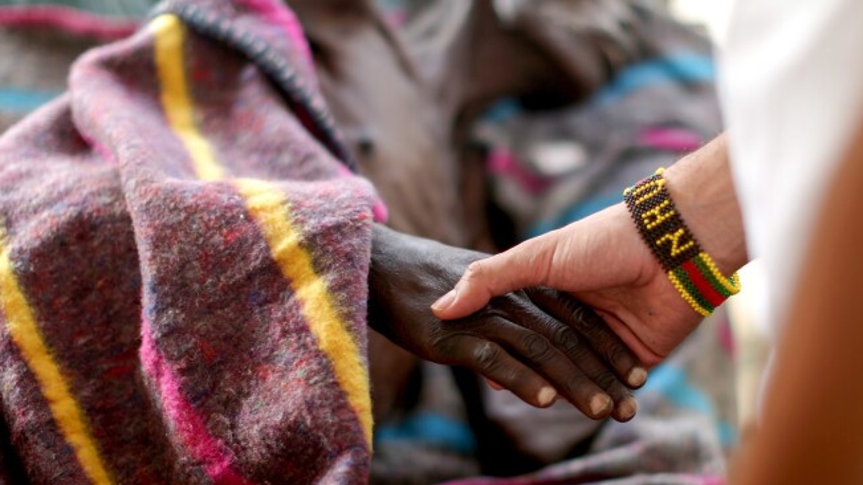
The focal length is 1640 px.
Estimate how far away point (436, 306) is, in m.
0.73
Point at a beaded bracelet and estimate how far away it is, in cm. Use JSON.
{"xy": [678, 247], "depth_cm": 72.4}
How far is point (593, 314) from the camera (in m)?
0.75
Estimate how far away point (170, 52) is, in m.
0.89
